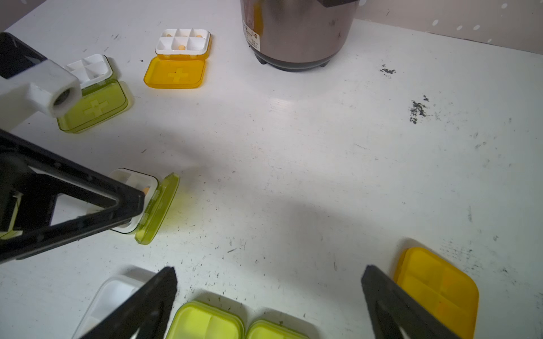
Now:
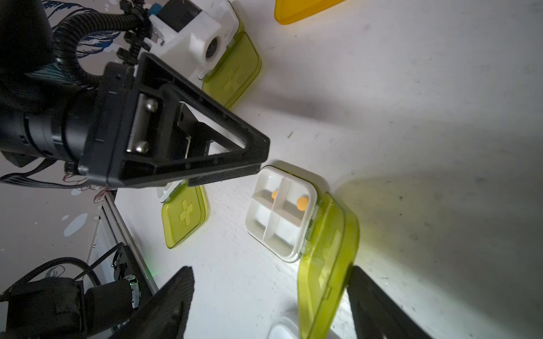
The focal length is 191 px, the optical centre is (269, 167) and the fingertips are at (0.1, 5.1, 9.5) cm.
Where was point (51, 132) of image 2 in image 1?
out of view
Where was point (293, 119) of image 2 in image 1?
[147, 142]
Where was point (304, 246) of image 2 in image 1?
[142, 217]
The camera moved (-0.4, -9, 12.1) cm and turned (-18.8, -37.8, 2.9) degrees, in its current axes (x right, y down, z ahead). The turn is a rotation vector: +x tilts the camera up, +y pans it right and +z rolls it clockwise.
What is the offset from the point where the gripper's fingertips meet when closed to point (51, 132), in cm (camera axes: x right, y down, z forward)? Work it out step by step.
In image 1: out of view, so can't triangulate
Depth by eye ≈ 12.2 cm
Right of the camera ≈ -14.0 cm
Down from the camera ≈ -2.1 cm
From the fingertips = (right, down, depth) - fingertips = (-14.0, -2.1, 12.2) - (0.1, 5.1, 9.5) = (-14.1, -7.2, 2.7) cm
If I closed now, would that point be between the fingertips? no
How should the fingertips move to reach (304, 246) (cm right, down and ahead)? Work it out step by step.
In image 1: (142, 217)
Lens distortion: small
Without the rotation = (142, 217) rotated by (18.8, 37.8, -2.9) degrees = (286, 151)
Shift in y = 151 - 246 = -95 px
Pixels from centre = 151 - 167 = -16 px
Depth = (focal length · move down - pixels from centre · move ahead) / shift = (191 · (-9) - (-16) · 12.1) / (-95) = (-1719 - (-193.6)) / (-95) = -1525.4 / (-95) = 16.1 cm
Right of the camera ≈ 2.9 cm
Down from the camera ≈ 6.2 cm
From the fingertips = (right, down, depth) - fingertips = (2.9, 6.2, 16.1) - (0.1, 5.1, 9.5) = (2.8, 1.1, 6.6) cm
If I closed now, would that point be between the fingertips? no
